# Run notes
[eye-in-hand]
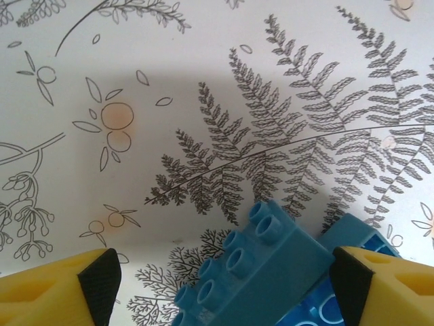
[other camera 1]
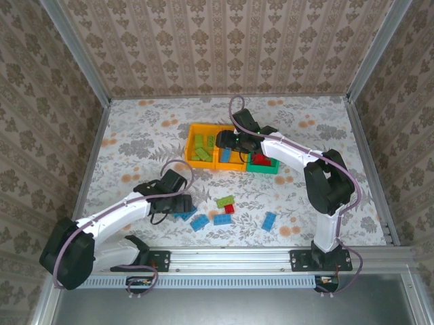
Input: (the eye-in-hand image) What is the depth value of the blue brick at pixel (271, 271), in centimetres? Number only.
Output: 9.0
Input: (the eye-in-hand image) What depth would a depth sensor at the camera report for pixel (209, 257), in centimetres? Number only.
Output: 11.8
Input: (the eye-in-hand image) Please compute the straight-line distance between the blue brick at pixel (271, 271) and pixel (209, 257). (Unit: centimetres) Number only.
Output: 3.6
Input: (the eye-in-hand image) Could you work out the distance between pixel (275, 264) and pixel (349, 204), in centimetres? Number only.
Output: 5.2
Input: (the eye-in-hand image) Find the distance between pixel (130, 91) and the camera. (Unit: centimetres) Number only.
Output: 10.4
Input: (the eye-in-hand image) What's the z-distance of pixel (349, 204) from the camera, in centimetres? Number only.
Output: 11.9
